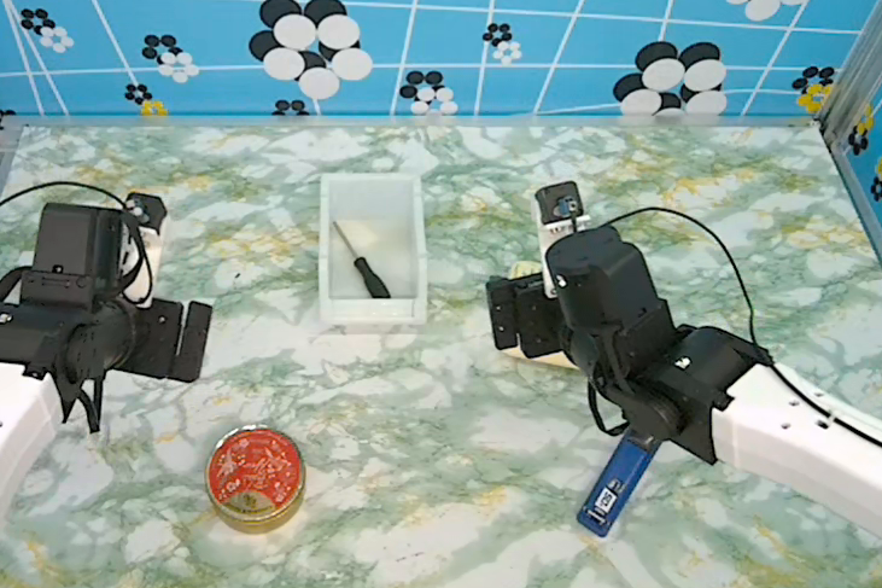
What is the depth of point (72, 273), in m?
0.619
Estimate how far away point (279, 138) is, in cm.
121.2
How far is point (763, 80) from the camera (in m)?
1.214
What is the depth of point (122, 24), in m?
1.153
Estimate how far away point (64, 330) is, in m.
0.561
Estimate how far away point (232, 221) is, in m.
1.118
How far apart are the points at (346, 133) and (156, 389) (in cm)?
43.7
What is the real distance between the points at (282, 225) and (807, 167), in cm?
69.2
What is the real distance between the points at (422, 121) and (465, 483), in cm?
52.6
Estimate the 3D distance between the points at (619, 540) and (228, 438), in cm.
39.8
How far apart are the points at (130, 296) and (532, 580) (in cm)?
47.0
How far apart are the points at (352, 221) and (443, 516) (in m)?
0.376
